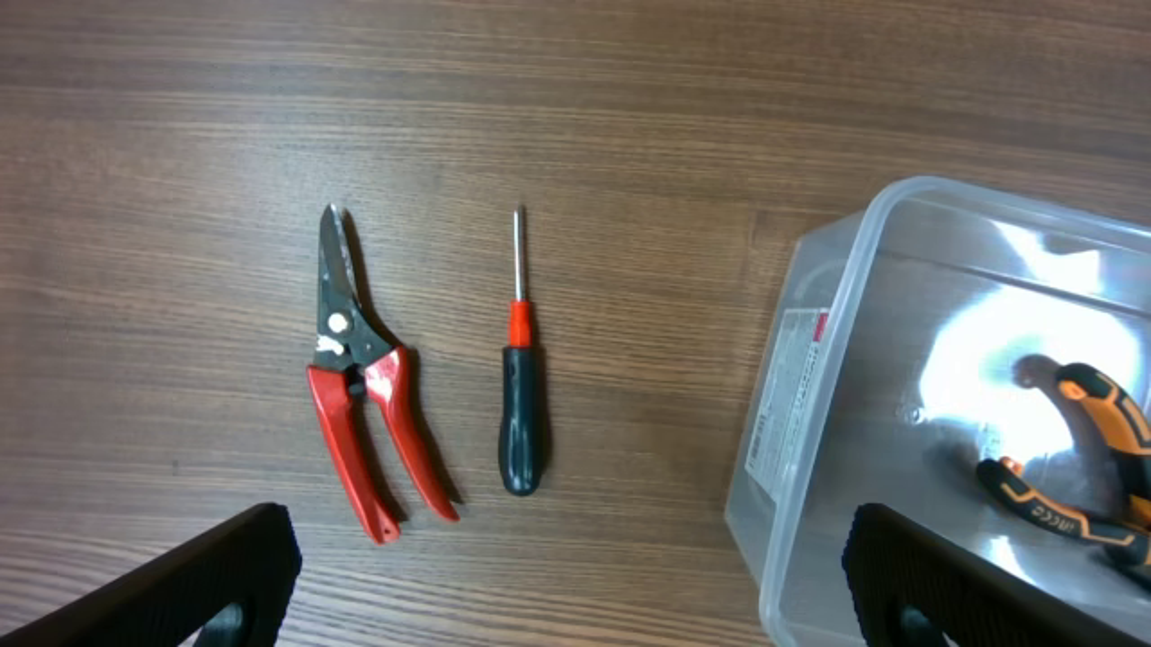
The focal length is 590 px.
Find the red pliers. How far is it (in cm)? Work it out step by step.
Position in the image: (362, 365)
Edges: (311, 389), (407, 358)
Apparent size = sqrt((407 - 311)**2 + (389 - 358)**2) = 101 px
Real size ~ 5.1 cm
Depth = focal length * real size / apparent size = 590 * 5.1 / 101 = 29.8 cm
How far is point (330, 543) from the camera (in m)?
0.313
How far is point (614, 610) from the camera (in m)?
0.316
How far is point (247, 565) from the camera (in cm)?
8.2
